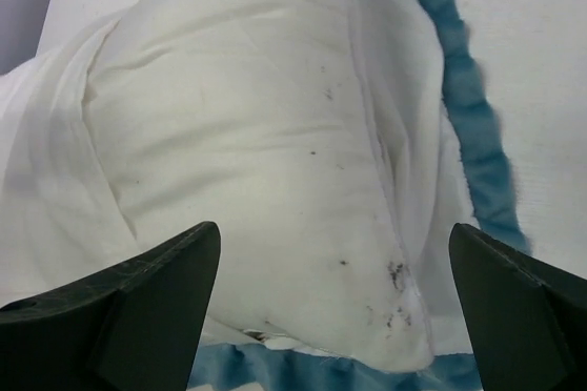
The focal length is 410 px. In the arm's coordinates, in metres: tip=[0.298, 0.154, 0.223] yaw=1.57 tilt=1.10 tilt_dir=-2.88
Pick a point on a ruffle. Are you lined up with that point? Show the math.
Ruffle: at (468, 109)
Going straight down, the gripper lands at: (444, 233)
Gap right in the image ~ 0.025 m
Gap up in the image ~ 0.101 m
Image right, in the arm's axes = (cos(yaw), sin(yaw)) = (cos(1.57), sin(1.57)) = (0.001, 1.000)
Image up, in the arm's axes = (-sin(yaw), cos(yaw)) = (-1.000, 0.001)
Move = gap right * image right + gap up * image up = 0.025 * (0.001, 1.000) + 0.101 * (-1.000, 0.001) = (-0.101, 0.025) m
Target = tip + move = (0.298, 0.154) + (-0.101, 0.025) = (0.197, 0.179) m
Distance to move = sqrt((-0.101)**2 + 0.025**2) = 0.104 m
Lined up (within 0.02 m)? 0.104 >= 0.02, so no
